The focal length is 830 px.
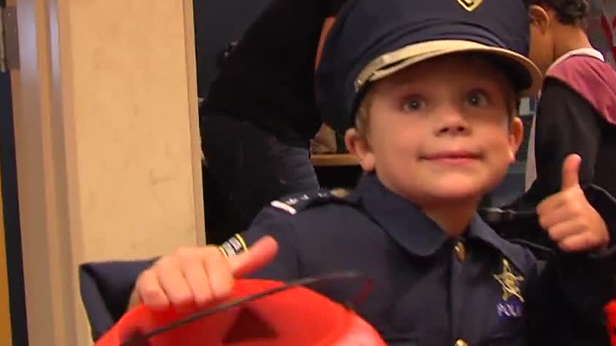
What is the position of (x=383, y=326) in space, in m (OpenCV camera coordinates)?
(0.08, 0.15, 0.83)

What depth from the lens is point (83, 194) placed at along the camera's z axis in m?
1.20

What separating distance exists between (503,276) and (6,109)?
0.82 meters

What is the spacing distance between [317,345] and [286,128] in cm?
110

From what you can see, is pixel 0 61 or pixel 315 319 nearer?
pixel 315 319

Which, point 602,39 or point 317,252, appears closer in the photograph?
point 317,252

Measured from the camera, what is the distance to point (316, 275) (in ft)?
2.76

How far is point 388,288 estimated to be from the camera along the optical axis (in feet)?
2.79

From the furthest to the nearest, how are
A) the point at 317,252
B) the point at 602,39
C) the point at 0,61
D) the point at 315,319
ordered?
the point at 602,39, the point at 0,61, the point at 317,252, the point at 315,319

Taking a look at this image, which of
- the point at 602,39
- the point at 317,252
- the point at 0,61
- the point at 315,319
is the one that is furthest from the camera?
the point at 602,39

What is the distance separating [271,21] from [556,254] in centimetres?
95

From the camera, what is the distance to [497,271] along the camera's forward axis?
0.91 metres

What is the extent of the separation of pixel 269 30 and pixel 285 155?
26 centimetres

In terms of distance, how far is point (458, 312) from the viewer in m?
0.85

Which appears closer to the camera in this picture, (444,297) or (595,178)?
(444,297)

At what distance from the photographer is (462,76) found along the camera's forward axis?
843 millimetres

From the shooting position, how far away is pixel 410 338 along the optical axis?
2.73 feet

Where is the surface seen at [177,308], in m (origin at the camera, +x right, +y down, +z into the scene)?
(-0.10, 0.11, 0.68)

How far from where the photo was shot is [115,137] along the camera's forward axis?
123 cm

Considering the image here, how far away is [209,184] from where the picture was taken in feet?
6.37

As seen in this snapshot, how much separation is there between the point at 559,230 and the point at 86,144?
2.25 ft

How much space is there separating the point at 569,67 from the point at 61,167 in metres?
0.85

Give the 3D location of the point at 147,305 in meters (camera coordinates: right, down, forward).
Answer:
(-0.13, 0.11, 0.68)
